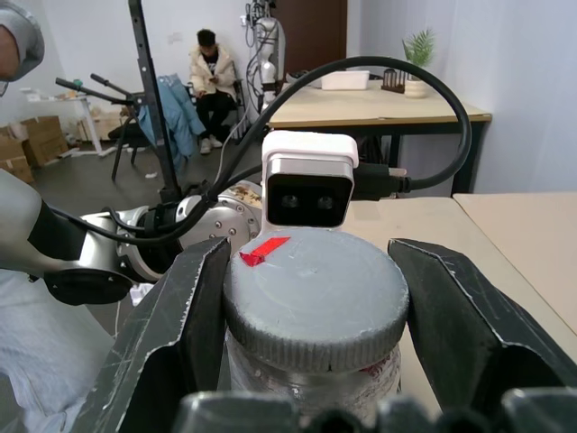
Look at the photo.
The grey lid has a width of 4.3 cm.
